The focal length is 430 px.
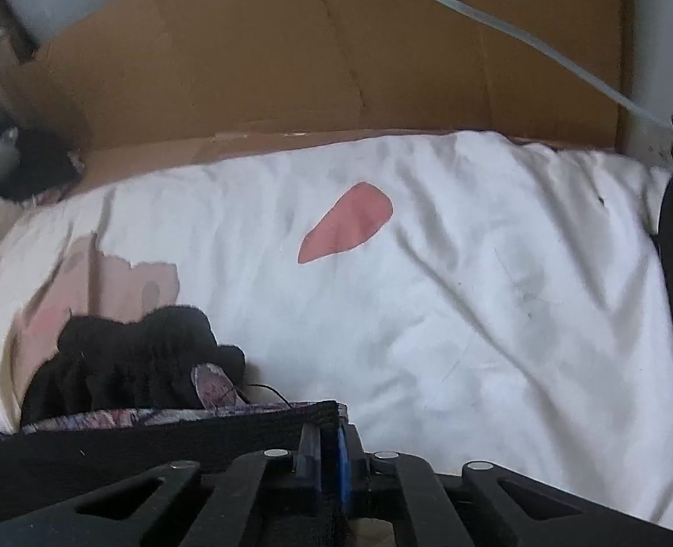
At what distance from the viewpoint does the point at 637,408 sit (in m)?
0.16

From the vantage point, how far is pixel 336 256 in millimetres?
282

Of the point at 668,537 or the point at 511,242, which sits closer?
the point at 668,537

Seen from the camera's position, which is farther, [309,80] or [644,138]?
[309,80]

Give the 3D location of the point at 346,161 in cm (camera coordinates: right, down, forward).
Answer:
(0.8, -9.1, 34.4)

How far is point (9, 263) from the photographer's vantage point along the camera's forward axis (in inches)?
17.77

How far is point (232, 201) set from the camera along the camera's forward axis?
35.9 cm

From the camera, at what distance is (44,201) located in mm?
549

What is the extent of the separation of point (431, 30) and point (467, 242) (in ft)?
0.55

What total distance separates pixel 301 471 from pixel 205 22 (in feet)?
1.43

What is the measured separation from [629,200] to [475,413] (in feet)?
0.59

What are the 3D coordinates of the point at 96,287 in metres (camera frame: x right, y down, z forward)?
(-0.212, 0.007, 0.342)

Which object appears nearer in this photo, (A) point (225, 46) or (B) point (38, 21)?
(A) point (225, 46)

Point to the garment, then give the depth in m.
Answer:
[149, 443], 0.153 m

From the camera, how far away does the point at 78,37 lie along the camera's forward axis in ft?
1.50

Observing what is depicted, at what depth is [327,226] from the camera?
11.88 inches

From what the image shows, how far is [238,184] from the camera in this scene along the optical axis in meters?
0.37

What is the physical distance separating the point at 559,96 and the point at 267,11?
25.5 cm
